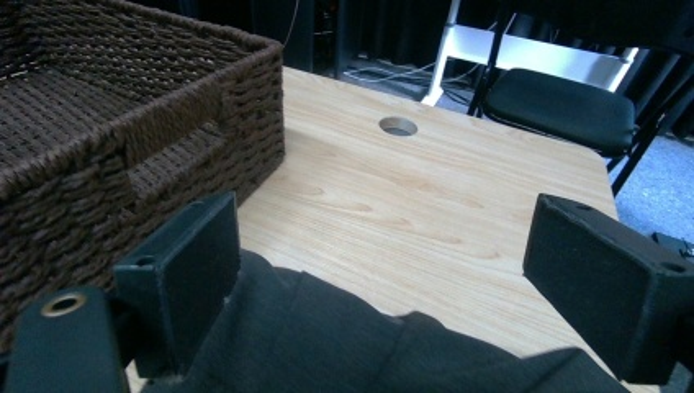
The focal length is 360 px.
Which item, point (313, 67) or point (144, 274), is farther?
point (313, 67)

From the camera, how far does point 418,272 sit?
0.281 meters

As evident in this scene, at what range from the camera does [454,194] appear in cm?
36.0

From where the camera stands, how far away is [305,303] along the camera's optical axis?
0.650 ft

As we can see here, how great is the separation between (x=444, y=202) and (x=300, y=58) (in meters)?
1.528

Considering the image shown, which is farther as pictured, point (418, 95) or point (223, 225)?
point (418, 95)

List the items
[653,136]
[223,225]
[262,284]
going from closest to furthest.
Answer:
[223,225]
[262,284]
[653,136]

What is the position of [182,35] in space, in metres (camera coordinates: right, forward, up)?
(-0.159, 0.344, 0.156)

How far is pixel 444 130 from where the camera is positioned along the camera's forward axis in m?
0.458

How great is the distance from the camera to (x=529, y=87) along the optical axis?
3.437 ft

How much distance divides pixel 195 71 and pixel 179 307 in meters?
0.358

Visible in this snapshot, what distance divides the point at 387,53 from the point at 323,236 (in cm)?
218.2

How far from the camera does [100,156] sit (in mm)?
181

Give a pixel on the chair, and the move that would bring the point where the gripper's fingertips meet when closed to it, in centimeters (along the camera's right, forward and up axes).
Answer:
(565, 102), offset (60.4, 87.6, 26.9)

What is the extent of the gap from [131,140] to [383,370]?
182mm

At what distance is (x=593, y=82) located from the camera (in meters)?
1.585

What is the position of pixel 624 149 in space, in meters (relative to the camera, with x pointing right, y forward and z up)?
(0.670, 0.851, 0.111)

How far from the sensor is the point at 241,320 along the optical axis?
183 millimetres
